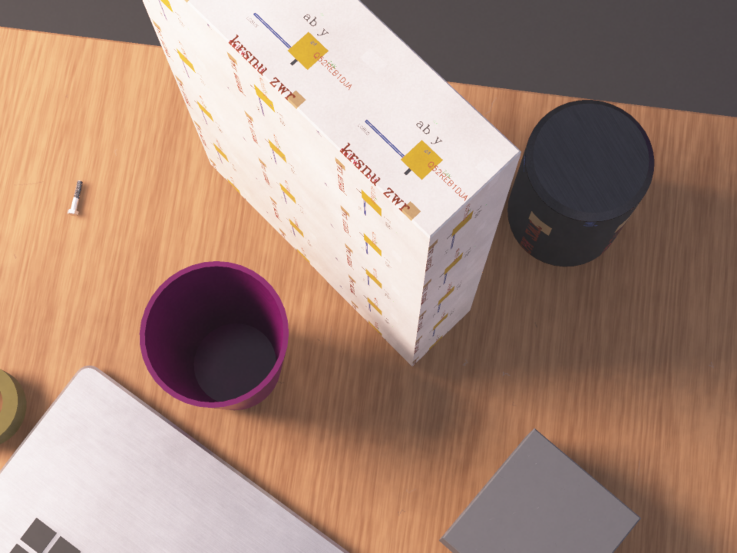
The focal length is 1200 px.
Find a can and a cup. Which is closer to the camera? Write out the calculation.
Can: at (579, 182), depth ≈ 68.4 cm
Cup: at (215, 336), depth ≈ 77.3 cm
Compare the depths: 68.4 < 77.3
Closer to the camera: can
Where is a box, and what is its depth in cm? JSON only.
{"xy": [540, 508], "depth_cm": 69.6}
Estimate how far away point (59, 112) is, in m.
0.816
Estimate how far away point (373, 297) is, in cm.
69.0
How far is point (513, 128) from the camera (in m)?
0.809
